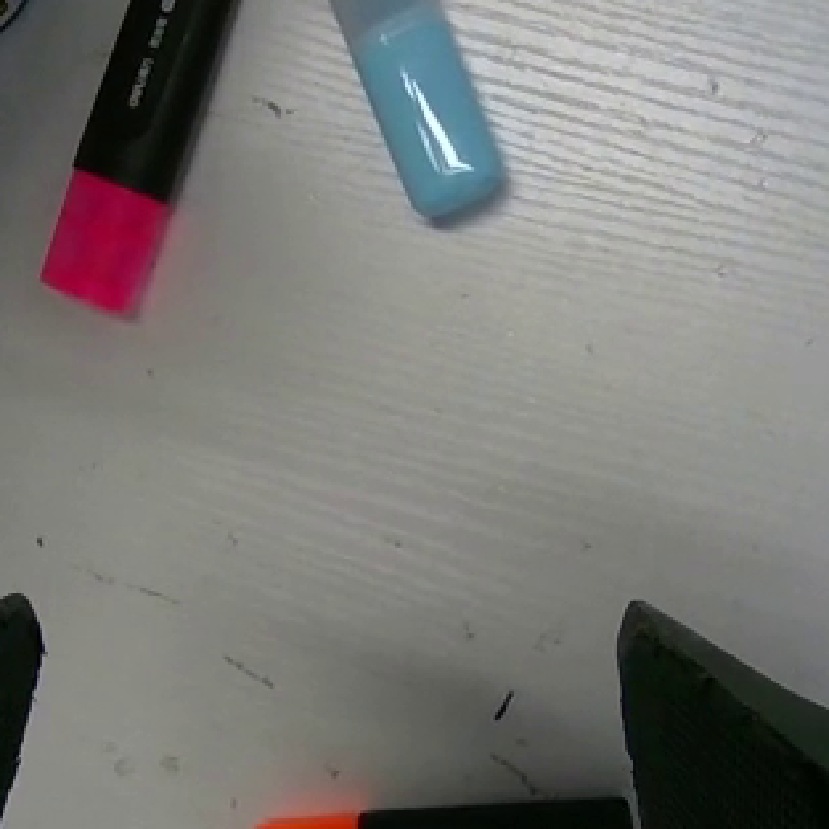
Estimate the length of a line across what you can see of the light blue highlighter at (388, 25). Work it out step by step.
Physical span ≈ 2.4 cm
Endpoints: (348, 41), (442, 4)
Span in the image = sqrt((442 - 348)^2 + (41 - 4)^2) = 101 px
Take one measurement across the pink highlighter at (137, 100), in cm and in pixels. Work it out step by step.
Physical span ≈ 2.6 cm
Endpoints: (102, 89), (201, 120)
Span in the image = sqrt((201 - 102)^2 + (120 - 89)^2) = 104 px
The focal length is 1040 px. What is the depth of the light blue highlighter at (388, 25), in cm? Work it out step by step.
Distance from the camera = focal length * physical span / span in the image = 1040 * 2.4 / 101 = 24.7 cm
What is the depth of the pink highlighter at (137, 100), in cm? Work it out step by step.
Distance from the camera = focal length * physical span / span in the image = 1040 * 2.6 / 104 = 26.0 cm
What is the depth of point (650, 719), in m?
0.132
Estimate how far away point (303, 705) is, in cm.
29.4
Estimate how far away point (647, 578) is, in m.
0.264
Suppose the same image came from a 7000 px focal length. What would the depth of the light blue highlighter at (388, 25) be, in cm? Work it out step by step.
Distance from the camera = focal length * physical span / span in the image = 7000 * 2.4 / 101 = 166.3 cm
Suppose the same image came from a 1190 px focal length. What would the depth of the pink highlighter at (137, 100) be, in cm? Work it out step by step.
Distance from the camera = focal length * physical span / span in the image = 1190 * 2.6 / 104 = 29.8 cm
